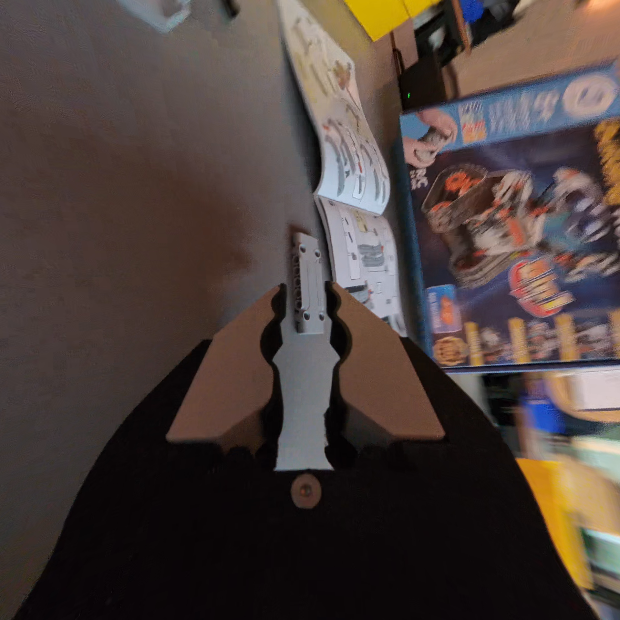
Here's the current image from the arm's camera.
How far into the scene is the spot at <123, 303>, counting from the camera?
approximately 10.8 centimeters
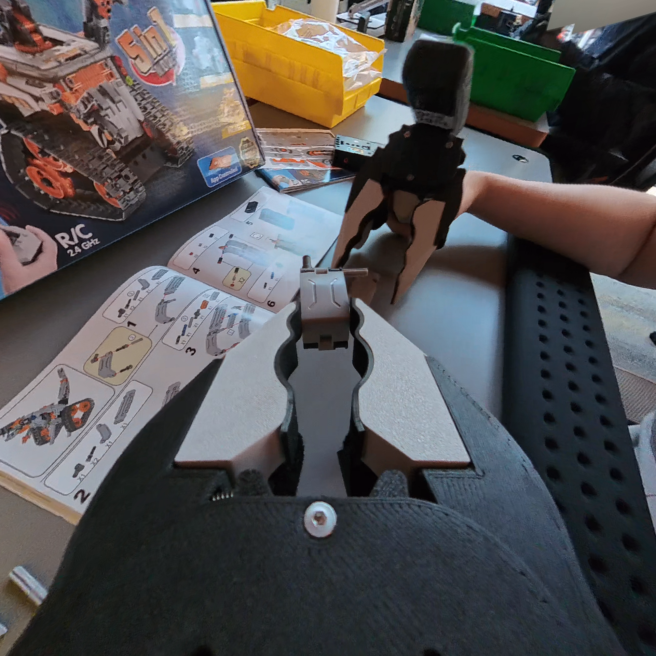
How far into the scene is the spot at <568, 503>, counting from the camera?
approximately 18.3 centimeters
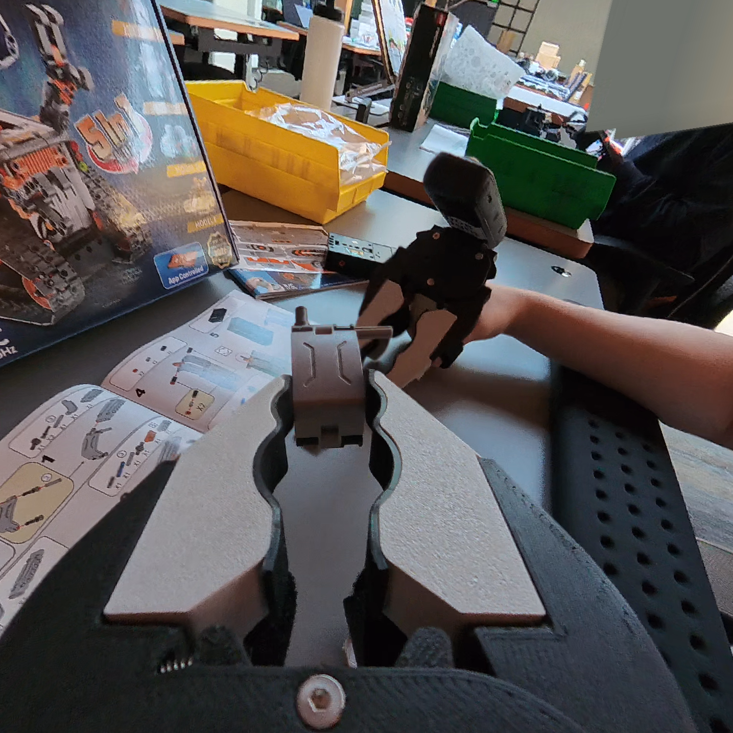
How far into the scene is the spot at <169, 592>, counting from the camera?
approximately 6.0 centimeters
